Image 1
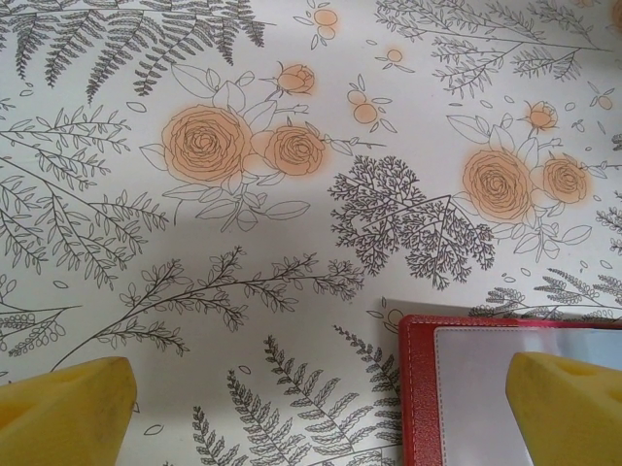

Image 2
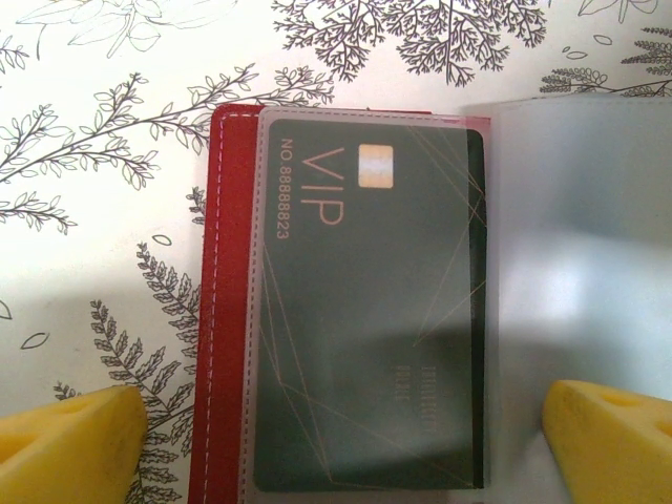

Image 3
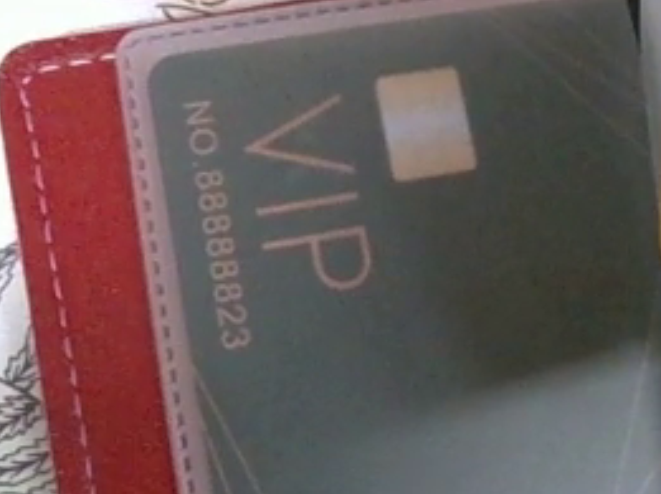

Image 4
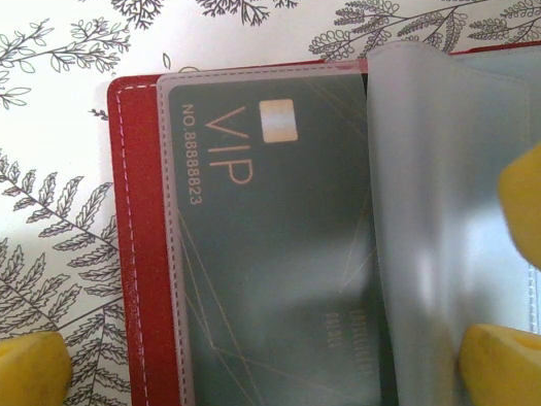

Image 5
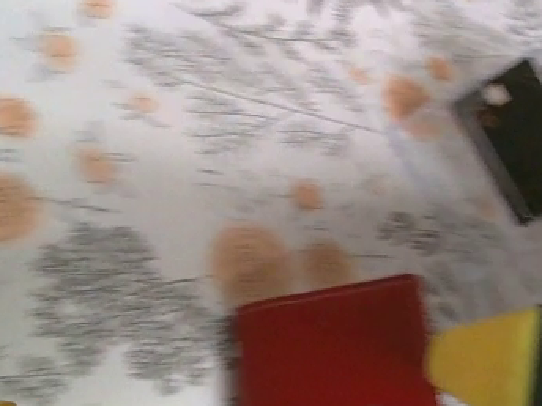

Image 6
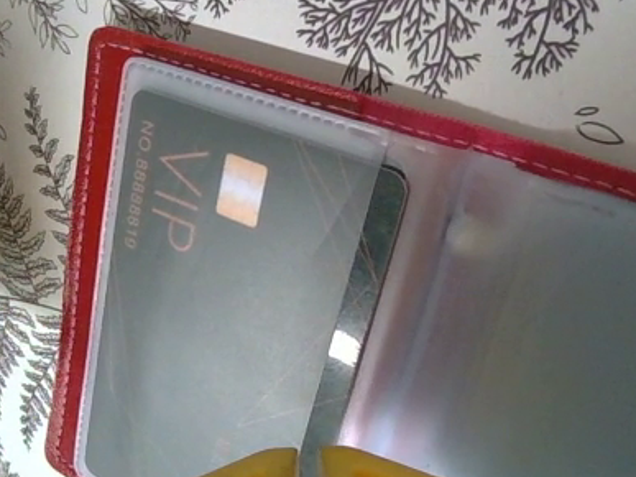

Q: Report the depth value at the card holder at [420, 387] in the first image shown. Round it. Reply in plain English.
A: The camera is 15 centimetres from the card holder at [420, 387] in the first image shown.
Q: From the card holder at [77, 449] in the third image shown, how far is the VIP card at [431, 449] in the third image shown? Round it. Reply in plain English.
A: I'd say 3 centimetres.
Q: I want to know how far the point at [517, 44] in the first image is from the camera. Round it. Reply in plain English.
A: About 22 centimetres from the camera.
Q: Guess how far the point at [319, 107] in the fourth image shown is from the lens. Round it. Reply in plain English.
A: Somewhere near 10 centimetres.
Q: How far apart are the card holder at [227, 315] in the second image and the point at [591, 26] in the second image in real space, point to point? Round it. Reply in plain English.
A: Close to 14 centimetres.
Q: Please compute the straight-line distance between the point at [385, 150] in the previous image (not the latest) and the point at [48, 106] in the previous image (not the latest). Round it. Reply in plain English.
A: Around 19 centimetres.
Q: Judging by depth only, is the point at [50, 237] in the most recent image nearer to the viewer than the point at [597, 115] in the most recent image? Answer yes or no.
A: no
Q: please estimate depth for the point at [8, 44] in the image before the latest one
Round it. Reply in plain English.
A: 26 centimetres from the camera.
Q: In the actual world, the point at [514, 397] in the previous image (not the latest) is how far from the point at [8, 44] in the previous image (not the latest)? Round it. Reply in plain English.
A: Straight line: 23 centimetres.
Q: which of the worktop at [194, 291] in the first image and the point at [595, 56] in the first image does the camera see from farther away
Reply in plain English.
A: The more distant is the point at [595, 56] in the first image.
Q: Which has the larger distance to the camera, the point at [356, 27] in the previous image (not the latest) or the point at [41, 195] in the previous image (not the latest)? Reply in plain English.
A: It would be the point at [356, 27] in the previous image (not the latest).
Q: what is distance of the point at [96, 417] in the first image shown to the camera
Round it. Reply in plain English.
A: The depth is 8 centimetres.
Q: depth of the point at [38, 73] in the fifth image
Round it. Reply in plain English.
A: Roughly 26 centimetres from the viewpoint.
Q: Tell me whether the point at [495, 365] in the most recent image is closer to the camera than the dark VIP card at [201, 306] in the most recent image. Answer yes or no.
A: yes
